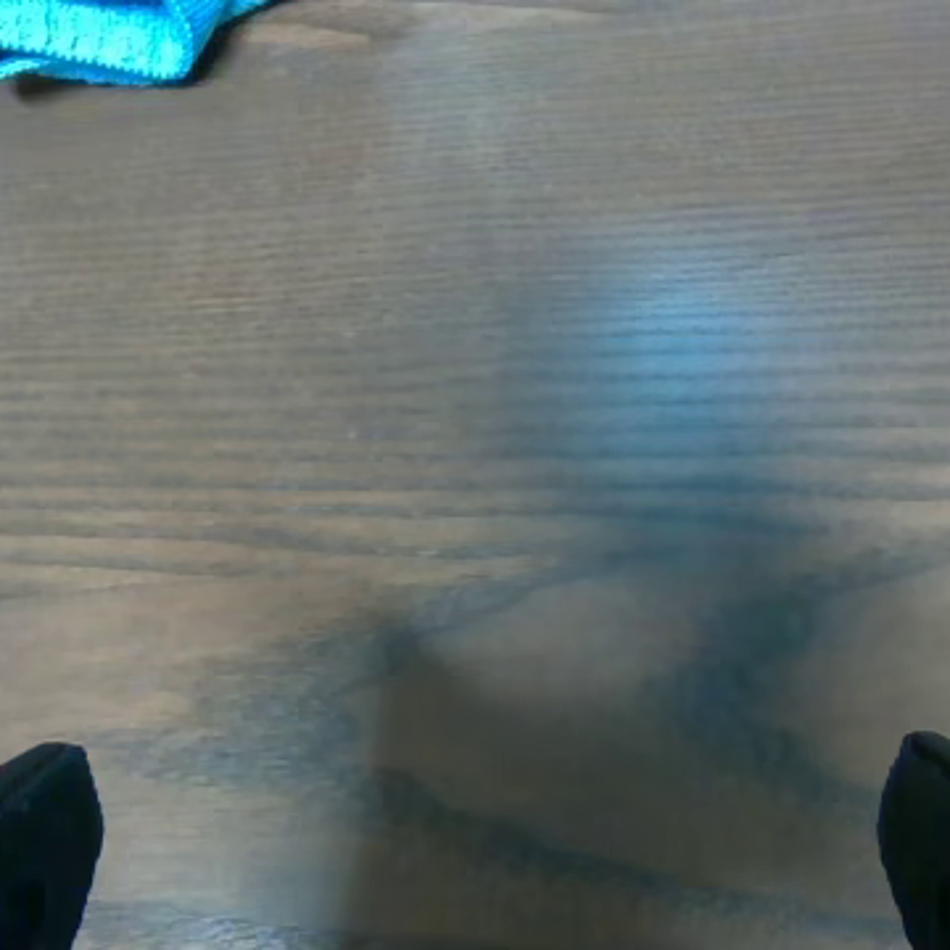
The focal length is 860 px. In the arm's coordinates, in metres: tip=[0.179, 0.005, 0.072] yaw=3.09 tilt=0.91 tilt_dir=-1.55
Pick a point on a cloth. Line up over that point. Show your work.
Cloth: at (93, 40)
Where the gripper would land: (503, 829)
Gap right in the picture ≈ -0.121 m
Gap up in the picture ≈ 0.215 m
Picture right, in the arm's axes = (cos(yaw), sin(yaw)) = (cos(3.09), sin(3.09)) = (-0.999, 0.052)
Picture up, in the arm's axes = (-sin(yaw), cos(yaw)) = (-0.052, -0.999)
Move = gap right × picture right + gap up × picture up = -0.121 × (-0.999, 0.052) + 0.215 × (-0.052, -0.999) = (0.110, -0.221) m
Target = tip + move = (0.179, 0.005) + (0.110, -0.221) = (0.289, -0.216) m
Distance to move = √(0.110² + (-0.221)²) = 0.247 m
Lined up to begin with (within 0.02 m)? 0.247 ≥ 0.02, so no
